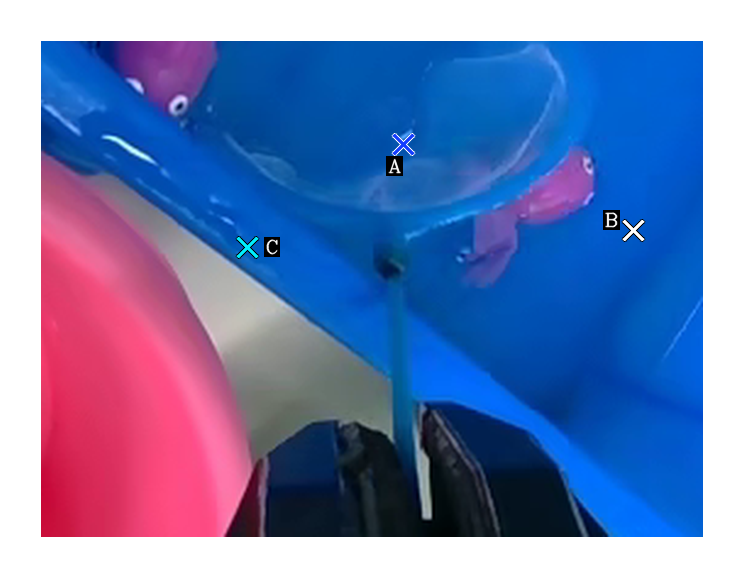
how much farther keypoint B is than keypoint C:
100 mm
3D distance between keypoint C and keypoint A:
69 mm
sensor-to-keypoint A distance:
187 mm
